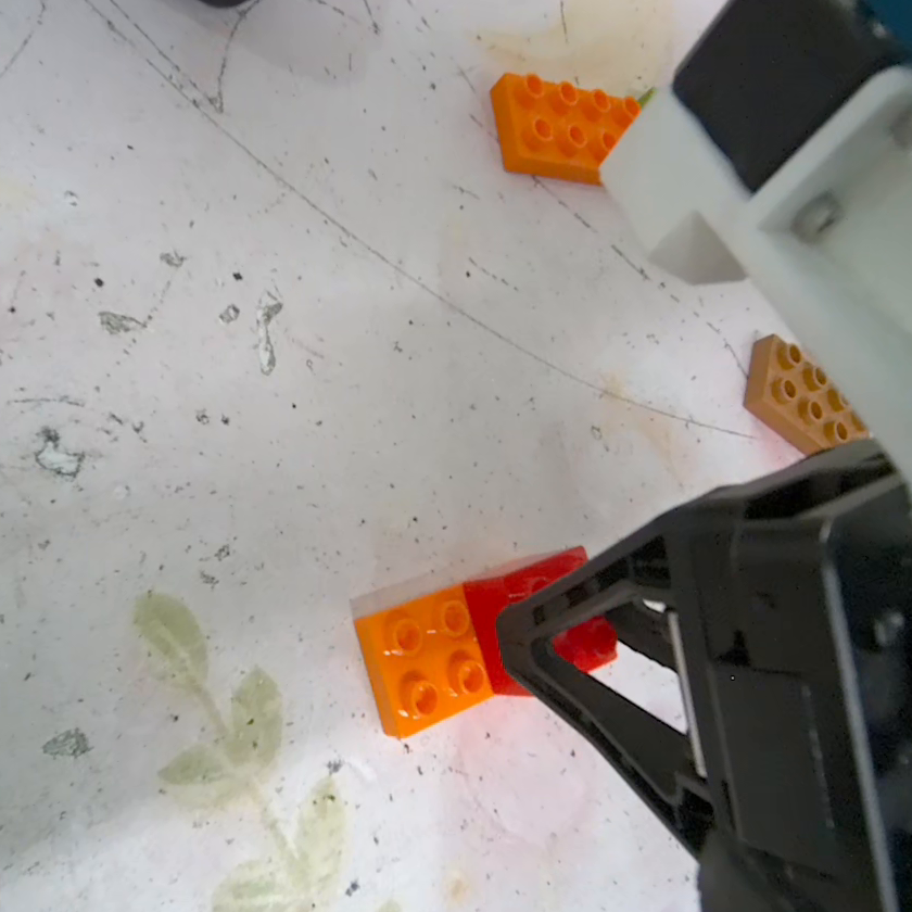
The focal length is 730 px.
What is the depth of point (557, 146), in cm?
26.8
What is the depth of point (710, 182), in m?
0.129
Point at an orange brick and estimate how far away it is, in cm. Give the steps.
Location: (557, 126)
Edges: (547, 176), (569, 84)
Size in the image = sqrt((569 - 547)**2 + (176 - 84)**2) = 95 px
Real size ~ 3.5 cm
Depth = focal length * real size / size in the image = 730 * 3.5 / 95 = 26.9 cm
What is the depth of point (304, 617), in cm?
20.1
